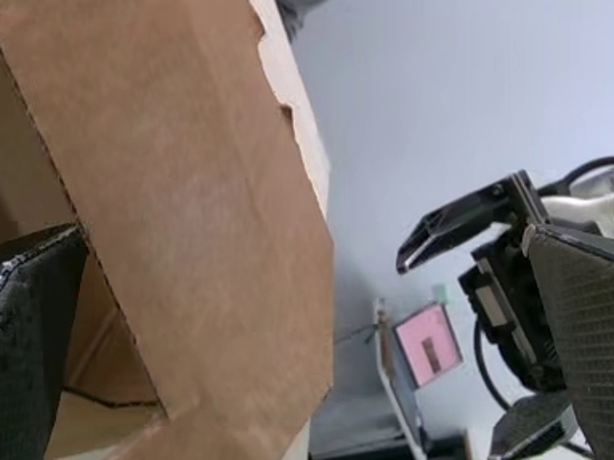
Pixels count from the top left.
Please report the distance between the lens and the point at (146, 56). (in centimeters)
9
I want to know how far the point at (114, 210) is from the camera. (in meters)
0.09
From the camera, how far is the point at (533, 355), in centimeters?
26
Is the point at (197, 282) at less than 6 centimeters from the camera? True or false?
false
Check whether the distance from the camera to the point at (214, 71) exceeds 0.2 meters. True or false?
false
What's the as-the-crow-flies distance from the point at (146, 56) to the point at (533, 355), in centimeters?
22
